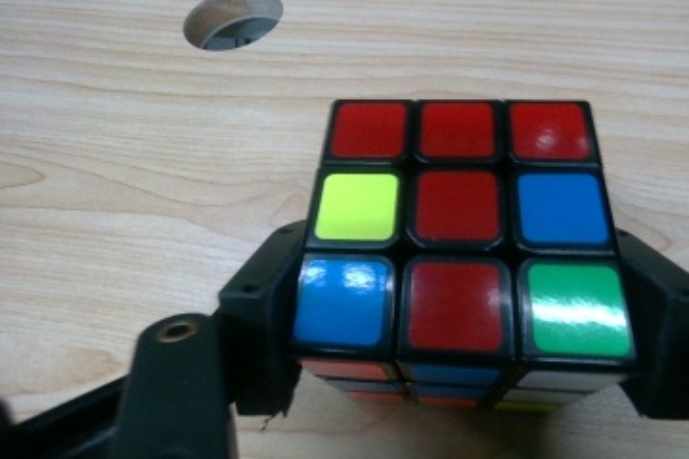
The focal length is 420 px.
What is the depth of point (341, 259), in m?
0.07
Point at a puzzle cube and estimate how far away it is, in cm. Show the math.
Position in the image: (456, 234)
Endpoints: (304, 253), (616, 257)
Size in pixels = sqrt((616 - 304)^2 + (257 - 253)^2) = 312 px
Physical size ≈ 5.3 cm
Distance = focal length * physical size / size in pixels = 420 * 5.3 / 312 = 7.1 cm
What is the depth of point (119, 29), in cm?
20.8
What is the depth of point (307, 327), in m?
0.07
